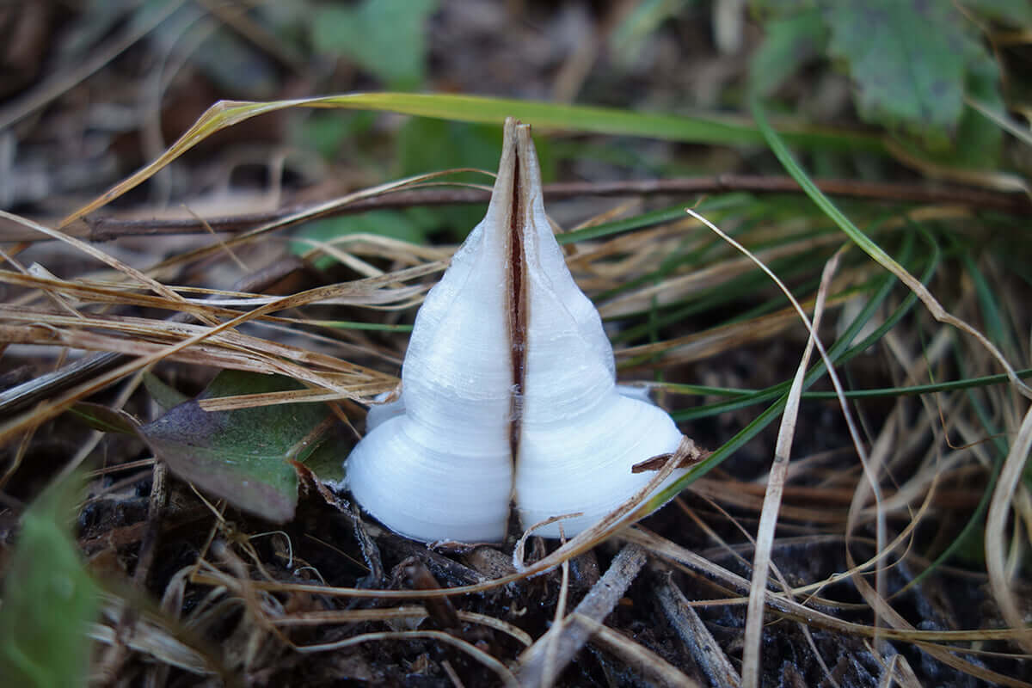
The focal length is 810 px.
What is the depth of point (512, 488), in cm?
13.3
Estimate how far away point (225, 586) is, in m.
0.119
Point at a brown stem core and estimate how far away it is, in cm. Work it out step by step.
Position in the image: (515, 309)
Opposite edges: (515, 463), (518, 148)
Apparent size = √((518 − 515)² + (463 − 148)²) = 315 px
Real size ≈ 4.9 cm
Distance from the camera = focal length × real size ÷ apparent size = 810 × 4.9 ÷ 315 = 12.6 cm
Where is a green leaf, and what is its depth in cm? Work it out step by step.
Position in the image: (242, 445)
Opposite edges: (140, 434), (345, 453)
Apparent size = √((345 − 140)² + (453 − 434)²) = 206 px
Real size ≈ 3.3 cm
Distance from the camera = focal length × real size ÷ apparent size = 810 × 3.3 ÷ 206 = 13.0 cm
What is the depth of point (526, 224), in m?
0.124
